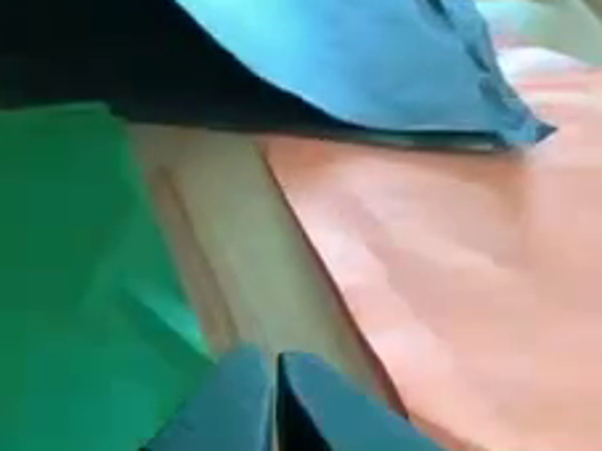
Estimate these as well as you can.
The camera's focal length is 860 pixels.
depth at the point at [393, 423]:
8 cm
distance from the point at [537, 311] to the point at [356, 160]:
10 cm
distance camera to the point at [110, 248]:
32 cm
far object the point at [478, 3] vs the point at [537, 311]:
the point at [478, 3]
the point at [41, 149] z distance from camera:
33 cm
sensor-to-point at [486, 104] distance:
45 cm
